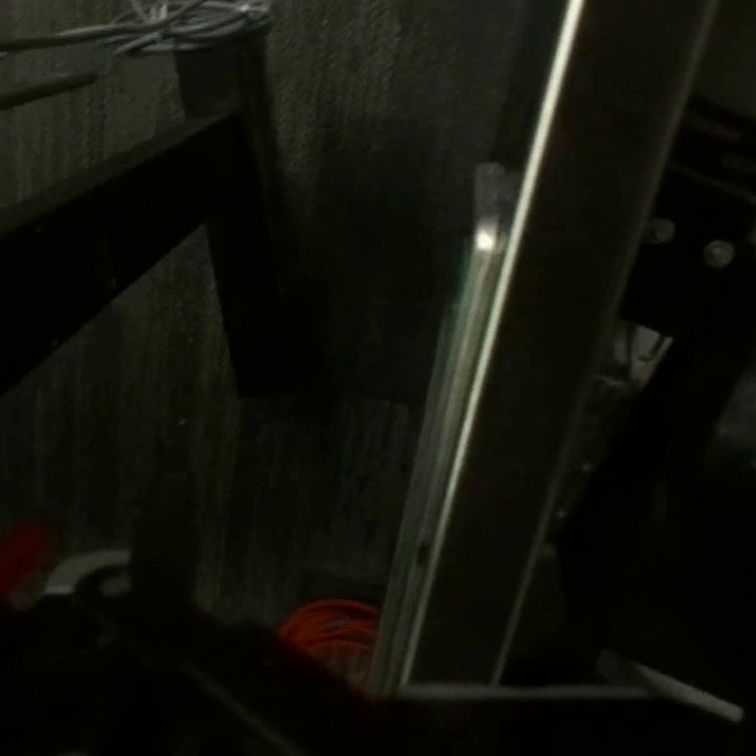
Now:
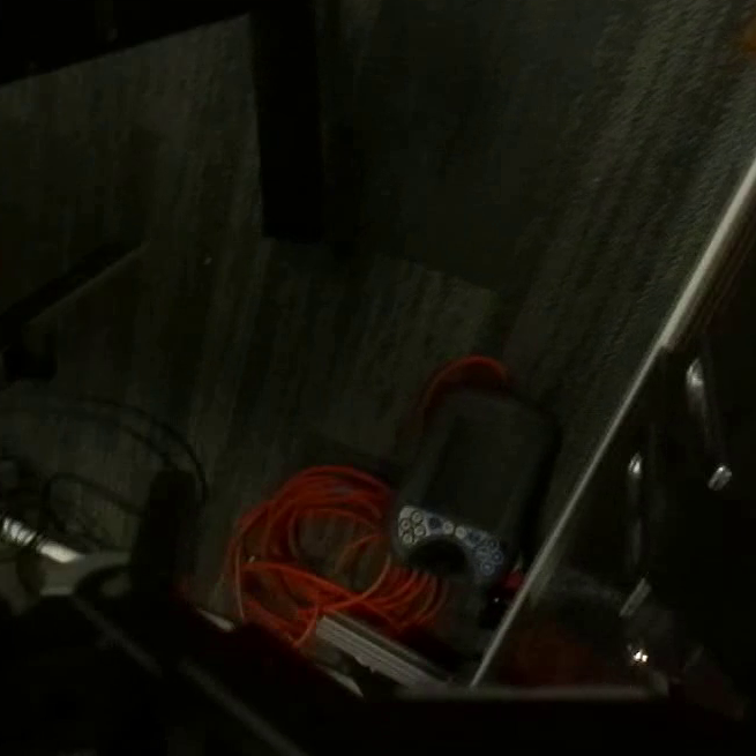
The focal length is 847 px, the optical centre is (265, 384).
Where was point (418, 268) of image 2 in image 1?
[384, 404]
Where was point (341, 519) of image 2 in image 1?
[343, 650]
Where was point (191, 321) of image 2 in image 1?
[171, 479]
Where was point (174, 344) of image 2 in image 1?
[157, 503]
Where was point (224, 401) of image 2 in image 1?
[213, 551]
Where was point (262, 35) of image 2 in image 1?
[214, 221]
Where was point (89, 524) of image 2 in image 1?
hidden
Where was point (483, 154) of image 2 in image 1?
[429, 297]
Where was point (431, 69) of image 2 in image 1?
[370, 229]
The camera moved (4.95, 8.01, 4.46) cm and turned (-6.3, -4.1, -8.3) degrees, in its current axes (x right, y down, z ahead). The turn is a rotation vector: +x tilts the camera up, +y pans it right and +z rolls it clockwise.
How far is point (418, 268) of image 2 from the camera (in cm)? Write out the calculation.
In image 1: (384, 404)
Lens distortion: small
Corrected for the turn = (384, 404) rotated by (6.3, 4.1, 8.3) degrees = (449, 332)
Shift in y = 332 - 268 = 64 px
Pixels from centre = 332 - 384 = -52 px
Depth = (focal length × move down - pixels from centre × move ahead) / shift = (847 × 8.01 - (-52) × 4.46) / 64 = (6784.47 - (-231.92)) / 64 = 7016.39 / 64 = 109.6 cm
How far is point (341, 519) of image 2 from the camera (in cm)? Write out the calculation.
In image 1: (343, 650)
Lens distortion: small
Corrected for the turn = (343, 650) rotated by (6.3, 4.1, 8.3) degrees = (369, 565)
Shift in y = 565 - 519 = 46 px
Pixels from centre = 565 - 384 = 181 px
Depth = (focal length × move down - pixels from centre × move ahead) / shift = (847 × 8.01 - 181 × 4.46) / 46 = (6784.47 - 807.26) / 46 = 5977.21 / 46 = 129.9 cm
